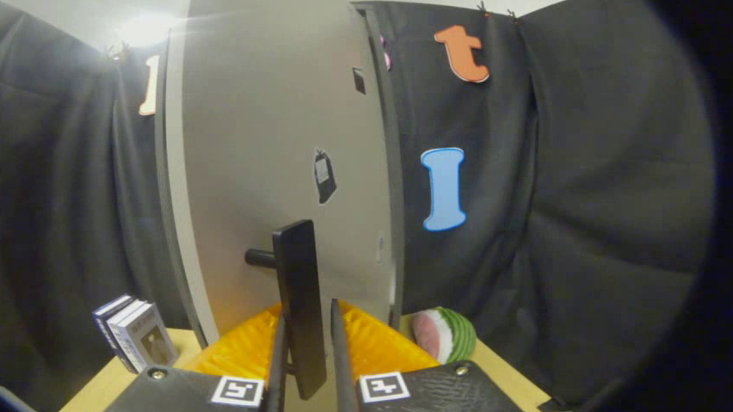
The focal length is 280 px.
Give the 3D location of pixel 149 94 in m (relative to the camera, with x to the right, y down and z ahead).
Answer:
(-0.786, -0.482, 0.737)

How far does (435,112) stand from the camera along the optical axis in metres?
0.923

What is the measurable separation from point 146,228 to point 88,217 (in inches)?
9.49

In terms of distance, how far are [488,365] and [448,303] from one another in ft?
1.729

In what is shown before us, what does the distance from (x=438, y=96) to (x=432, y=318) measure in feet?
2.659

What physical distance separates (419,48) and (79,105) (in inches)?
51.25

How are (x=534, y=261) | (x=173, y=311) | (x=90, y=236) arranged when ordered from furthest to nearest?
(x=534, y=261) → (x=173, y=311) → (x=90, y=236)

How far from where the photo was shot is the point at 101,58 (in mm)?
605

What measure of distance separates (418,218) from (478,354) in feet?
1.853

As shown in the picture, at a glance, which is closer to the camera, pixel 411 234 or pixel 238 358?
pixel 238 358

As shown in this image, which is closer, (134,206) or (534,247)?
(134,206)

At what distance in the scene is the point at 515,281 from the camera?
1054mm

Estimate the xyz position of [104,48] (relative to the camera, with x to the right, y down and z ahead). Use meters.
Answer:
(-1.080, -0.791, 0.609)

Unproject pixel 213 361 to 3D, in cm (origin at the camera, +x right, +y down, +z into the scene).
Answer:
(-5.4, 7.0, 8.0)

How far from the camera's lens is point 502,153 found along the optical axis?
95.5 cm

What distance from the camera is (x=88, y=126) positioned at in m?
0.603

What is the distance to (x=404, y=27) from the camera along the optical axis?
34.00 inches

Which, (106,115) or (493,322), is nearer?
(106,115)

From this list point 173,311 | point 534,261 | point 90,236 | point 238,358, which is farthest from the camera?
point 534,261

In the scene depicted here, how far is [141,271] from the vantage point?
764mm

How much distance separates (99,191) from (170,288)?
1.611 ft

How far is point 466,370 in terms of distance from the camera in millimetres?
76

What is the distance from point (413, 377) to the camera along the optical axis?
7.5 centimetres
